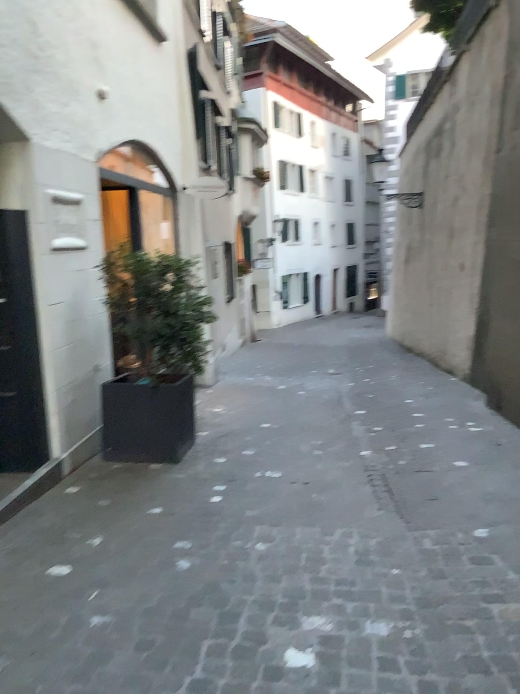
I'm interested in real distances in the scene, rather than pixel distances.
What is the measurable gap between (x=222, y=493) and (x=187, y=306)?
1.48m

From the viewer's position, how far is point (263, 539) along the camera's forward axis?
3064 millimetres

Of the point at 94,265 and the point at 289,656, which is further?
the point at 94,265

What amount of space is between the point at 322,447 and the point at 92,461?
5.99 ft

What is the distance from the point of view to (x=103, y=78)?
4801mm

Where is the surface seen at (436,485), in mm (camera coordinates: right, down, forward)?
(1173, 965, 3803)

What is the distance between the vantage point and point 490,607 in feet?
7.81

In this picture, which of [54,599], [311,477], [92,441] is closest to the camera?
[54,599]

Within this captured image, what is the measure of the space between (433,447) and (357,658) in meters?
2.74

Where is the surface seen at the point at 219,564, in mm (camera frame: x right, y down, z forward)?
(-192, 1089, 2789)

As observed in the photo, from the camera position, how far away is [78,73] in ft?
14.2

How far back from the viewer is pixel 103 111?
15.8ft

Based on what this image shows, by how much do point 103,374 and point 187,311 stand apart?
0.93 meters

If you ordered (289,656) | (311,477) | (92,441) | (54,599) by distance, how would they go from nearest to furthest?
(289,656) → (54,599) → (311,477) → (92,441)

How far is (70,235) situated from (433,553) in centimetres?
323

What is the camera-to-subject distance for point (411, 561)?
2805 mm

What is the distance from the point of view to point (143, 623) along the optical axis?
7.48 ft

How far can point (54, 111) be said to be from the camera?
396 cm

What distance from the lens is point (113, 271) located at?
449 cm

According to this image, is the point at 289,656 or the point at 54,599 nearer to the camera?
the point at 289,656

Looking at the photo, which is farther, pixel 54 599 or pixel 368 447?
pixel 368 447

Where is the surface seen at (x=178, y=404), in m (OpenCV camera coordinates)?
(-0.62, 0.50, 4.45)

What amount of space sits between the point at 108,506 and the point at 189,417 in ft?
3.98
